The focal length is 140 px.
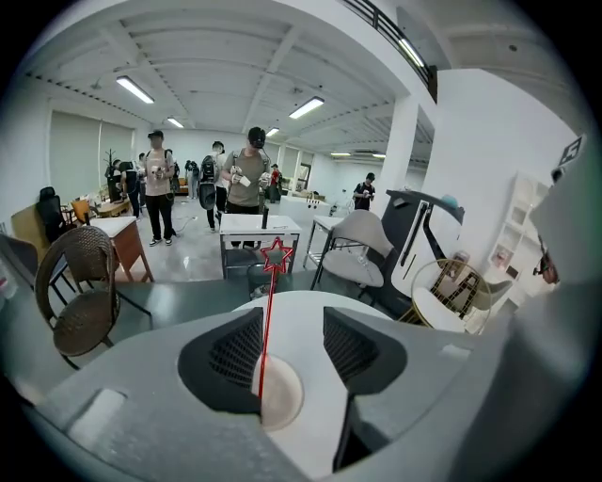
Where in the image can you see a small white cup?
(279, 396)

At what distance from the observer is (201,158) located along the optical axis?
172.84 inches

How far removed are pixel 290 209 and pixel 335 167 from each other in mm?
2840

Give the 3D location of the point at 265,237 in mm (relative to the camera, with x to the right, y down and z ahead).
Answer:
(-271, -3, 1175)

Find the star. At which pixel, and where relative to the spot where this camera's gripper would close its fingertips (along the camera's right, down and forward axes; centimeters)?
(276, 256), offset (-23.5, 13.9, 134.1)

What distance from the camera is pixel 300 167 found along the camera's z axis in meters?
5.06

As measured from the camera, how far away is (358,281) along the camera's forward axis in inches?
32.86

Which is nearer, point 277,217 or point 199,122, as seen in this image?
point 277,217

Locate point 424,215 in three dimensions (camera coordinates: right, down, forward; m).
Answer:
(0.999, -0.181, 0.891)

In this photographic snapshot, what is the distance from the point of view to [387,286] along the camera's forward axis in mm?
1168

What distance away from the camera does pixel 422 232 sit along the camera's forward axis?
909 mm

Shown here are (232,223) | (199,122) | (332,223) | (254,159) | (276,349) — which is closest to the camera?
(276,349)

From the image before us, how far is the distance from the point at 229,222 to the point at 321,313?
1.07 metres

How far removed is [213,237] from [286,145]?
4441mm

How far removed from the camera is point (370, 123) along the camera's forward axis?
261.9 centimetres

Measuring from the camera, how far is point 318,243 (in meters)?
2.84

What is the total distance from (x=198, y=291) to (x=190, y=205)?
387.3 cm

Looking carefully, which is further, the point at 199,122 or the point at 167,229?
the point at 199,122

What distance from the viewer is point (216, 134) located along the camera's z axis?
420.6cm
